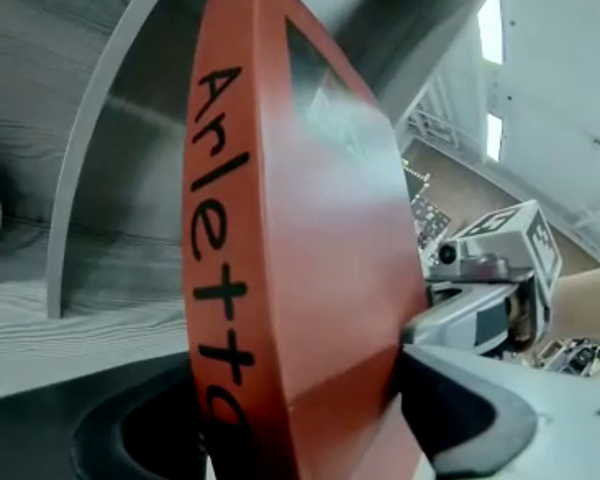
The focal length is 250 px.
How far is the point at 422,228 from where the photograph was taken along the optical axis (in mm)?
2168

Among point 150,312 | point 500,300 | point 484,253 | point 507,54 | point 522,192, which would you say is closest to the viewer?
point 500,300

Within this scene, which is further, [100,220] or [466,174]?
[466,174]

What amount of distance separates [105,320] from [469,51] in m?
3.450

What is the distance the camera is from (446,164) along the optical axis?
4.685 metres

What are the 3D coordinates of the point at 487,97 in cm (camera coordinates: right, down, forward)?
(239.9, -183.7, 239.3)

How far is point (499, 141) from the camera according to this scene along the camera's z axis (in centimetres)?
265.1

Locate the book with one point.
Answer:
[286,300]

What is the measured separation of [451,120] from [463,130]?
28.3 cm

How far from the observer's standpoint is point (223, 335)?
72 mm

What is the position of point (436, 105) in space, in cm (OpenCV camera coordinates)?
(234.9, -233.1, 356.8)

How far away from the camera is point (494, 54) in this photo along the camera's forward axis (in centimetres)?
135.7

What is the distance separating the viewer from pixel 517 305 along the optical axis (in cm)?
14.0

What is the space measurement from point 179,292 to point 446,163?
578.3 centimetres

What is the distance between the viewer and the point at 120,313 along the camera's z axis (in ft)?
0.675

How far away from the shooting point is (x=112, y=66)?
0.099 meters

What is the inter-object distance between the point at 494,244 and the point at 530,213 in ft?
0.130
